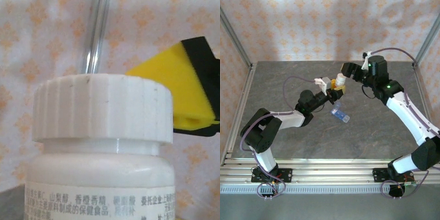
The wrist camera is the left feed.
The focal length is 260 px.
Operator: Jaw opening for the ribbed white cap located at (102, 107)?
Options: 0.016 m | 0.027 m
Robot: 0.016 m
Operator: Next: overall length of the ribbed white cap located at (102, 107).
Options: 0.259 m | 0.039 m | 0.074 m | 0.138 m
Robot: 0.039 m
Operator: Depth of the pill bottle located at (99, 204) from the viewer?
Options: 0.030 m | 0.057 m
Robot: 0.057 m
